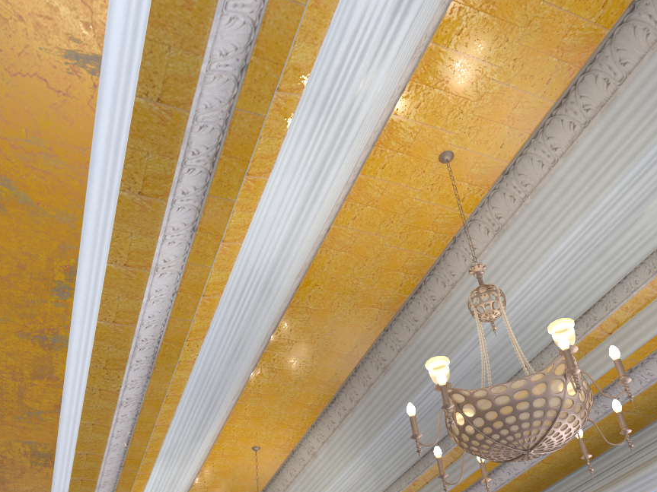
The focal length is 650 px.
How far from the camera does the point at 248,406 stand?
6237 millimetres

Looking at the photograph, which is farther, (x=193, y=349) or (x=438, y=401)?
(x=438, y=401)

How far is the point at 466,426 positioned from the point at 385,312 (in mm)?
2493

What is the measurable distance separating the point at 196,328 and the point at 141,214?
1224mm

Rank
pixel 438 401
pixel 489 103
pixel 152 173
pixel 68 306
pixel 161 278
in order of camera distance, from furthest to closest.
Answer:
pixel 438 401
pixel 489 103
pixel 161 278
pixel 152 173
pixel 68 306

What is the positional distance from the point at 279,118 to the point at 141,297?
1089 millimetres

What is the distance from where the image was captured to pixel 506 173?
4.46 metres

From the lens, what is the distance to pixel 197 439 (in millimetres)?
5647

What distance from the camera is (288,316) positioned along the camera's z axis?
17.4 ft

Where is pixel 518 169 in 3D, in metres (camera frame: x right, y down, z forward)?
(1.19, -0.45, 4.40)

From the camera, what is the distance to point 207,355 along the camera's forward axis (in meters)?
4.71

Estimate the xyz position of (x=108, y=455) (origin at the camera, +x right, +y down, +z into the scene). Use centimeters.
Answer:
(-158, 147, 444)

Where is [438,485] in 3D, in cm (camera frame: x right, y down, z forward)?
(105, 220, 582)

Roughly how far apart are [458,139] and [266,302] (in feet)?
5.12

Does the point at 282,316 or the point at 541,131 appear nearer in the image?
the point at 541,131

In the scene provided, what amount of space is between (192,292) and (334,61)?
1282 millimetres

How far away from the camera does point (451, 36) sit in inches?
150

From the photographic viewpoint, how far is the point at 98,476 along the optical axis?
15.2 ft

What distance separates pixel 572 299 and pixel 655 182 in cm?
92

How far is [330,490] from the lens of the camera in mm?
6757

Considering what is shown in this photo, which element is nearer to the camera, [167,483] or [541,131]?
[541,131]

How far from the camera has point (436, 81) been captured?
157 inches

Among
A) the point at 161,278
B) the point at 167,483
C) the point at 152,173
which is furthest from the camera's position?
the point at 167,483
